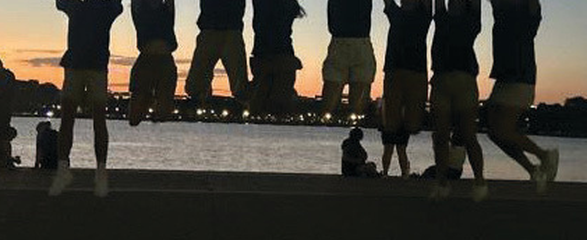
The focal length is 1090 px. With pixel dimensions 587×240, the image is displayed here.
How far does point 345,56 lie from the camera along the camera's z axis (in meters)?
11.7

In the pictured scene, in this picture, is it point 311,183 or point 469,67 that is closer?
point 469,67

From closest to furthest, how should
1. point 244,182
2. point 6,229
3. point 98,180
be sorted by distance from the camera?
point 6,229 < point 98,180 < point 244,182

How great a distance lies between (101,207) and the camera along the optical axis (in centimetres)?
965

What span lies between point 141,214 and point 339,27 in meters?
3.49

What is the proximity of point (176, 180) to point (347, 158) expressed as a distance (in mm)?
4754

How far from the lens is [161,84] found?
1139 cm

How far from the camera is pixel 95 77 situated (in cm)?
1094

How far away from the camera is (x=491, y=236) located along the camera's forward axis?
27.7 feet

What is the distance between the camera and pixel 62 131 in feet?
37.0

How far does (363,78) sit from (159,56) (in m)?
2.22

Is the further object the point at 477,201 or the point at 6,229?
the point at 477,201

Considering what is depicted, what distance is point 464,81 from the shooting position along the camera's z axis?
1142 cm

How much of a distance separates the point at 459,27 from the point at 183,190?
335cm

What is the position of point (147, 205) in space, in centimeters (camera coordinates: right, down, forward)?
(-130, 76, 976)

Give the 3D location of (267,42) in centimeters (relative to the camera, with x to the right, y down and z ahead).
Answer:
(-28, -82, 1151)

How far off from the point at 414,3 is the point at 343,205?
2401 millimetres

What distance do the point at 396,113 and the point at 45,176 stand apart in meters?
4.55

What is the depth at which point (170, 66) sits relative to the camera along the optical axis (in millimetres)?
11328

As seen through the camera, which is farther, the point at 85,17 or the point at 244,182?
the point at 244,182

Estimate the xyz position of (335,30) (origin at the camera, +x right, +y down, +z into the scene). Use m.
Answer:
(0.45, -0.97, 11.65)

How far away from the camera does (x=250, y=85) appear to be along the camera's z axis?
459 inches

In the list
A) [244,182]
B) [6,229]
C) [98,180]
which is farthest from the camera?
[244,182]
